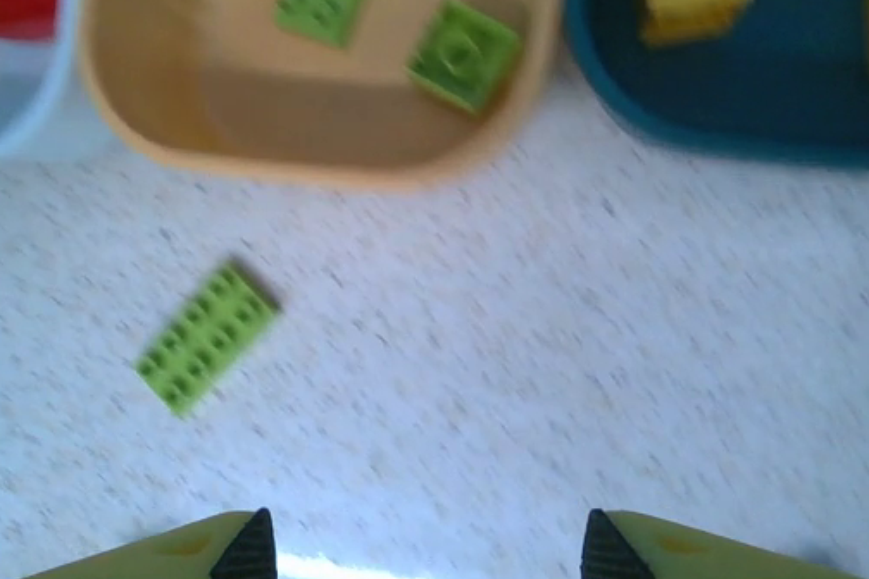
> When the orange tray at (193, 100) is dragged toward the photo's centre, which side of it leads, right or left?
right
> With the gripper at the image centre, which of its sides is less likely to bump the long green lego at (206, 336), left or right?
right
